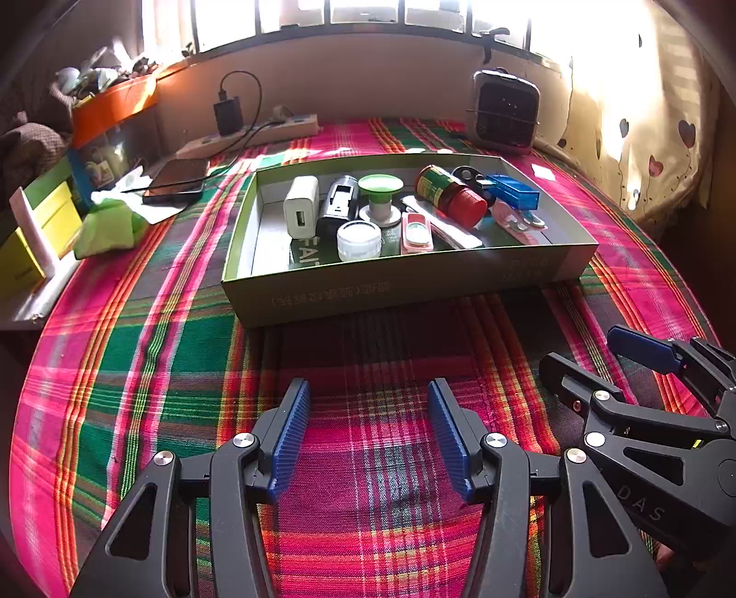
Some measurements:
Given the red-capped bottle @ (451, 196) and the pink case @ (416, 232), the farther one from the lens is the red-capped bottle.
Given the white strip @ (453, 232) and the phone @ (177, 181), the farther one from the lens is the phone.
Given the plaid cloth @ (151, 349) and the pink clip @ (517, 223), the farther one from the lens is the pink clip.
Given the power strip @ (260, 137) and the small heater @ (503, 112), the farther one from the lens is the power strip.
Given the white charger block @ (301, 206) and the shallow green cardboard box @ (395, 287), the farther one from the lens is the white charger block.
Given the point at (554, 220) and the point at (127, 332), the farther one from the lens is the point at (554, 220).
